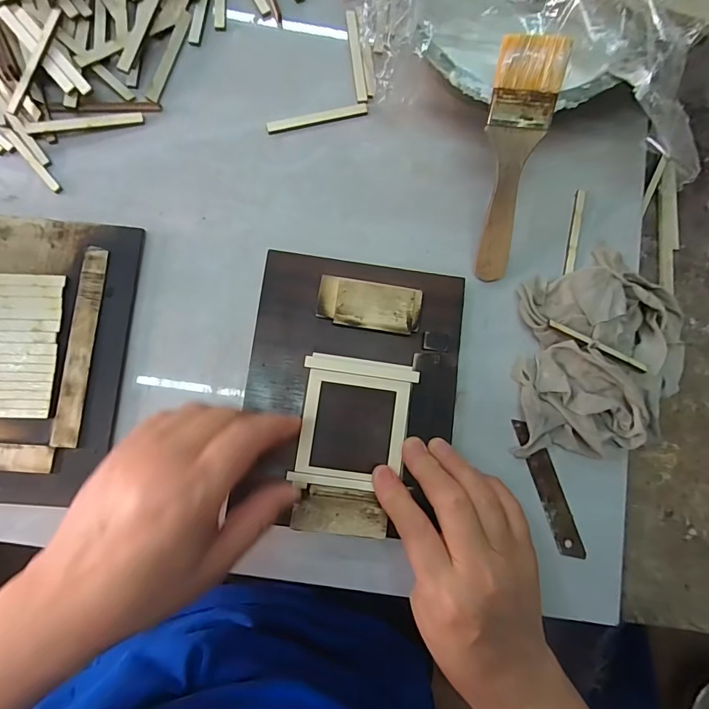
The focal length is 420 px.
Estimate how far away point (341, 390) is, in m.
0.287
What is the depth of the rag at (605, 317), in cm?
31.2
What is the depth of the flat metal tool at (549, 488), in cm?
30.5
